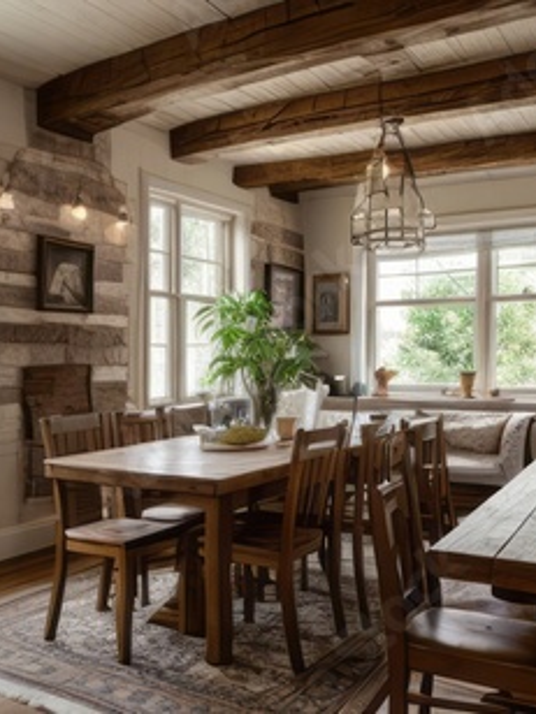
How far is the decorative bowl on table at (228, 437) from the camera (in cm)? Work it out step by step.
Edge pixels: (198, 439), (268, 435)
Actual size ≈ 34.1 cm
Size in pixels = √((268 - 198)² + (439 - 435)²) = 70 px
Focal length ≈ 710 px
Distance from the camera = focal length × actual size / size in pixels = 710 × 34.1 / 70 = 345.9 cm
